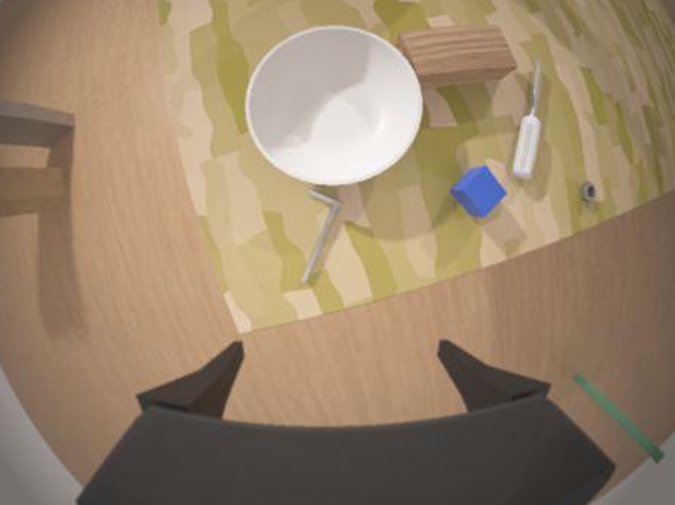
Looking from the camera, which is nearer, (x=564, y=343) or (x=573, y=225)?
(x=573, y=225)

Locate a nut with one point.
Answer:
(589, 192)

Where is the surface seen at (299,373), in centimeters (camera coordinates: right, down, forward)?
(-15.6, 50.8, 110.2)

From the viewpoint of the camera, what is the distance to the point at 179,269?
103.6cm

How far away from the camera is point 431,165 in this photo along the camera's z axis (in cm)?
22.1

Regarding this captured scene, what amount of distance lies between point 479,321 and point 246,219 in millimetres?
1088

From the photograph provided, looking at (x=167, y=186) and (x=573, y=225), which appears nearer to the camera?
(x=573, y=225)

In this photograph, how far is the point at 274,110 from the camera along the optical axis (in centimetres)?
20.4

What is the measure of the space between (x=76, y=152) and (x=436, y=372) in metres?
2.054

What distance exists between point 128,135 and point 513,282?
5.809 feet

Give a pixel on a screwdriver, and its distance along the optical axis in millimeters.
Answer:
[528,135], 195 millimeters

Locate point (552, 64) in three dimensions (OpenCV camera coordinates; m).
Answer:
(0.233, -0.201, 0.193)

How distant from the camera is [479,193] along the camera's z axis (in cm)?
19.5

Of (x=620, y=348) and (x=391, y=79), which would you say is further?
(x=620, y=348)

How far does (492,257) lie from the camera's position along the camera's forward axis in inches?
9.19

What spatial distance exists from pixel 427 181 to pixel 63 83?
2.026 m

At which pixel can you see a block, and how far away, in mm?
[457,54], 171 mm

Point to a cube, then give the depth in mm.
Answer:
(479, 192), 195 mm

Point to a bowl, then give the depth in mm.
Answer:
(333, 106), 211 mm

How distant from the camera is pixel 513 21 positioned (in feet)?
0.611

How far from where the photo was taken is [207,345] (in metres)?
1.096

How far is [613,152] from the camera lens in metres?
0.205

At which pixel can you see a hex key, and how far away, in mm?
[324,230], 229 mm
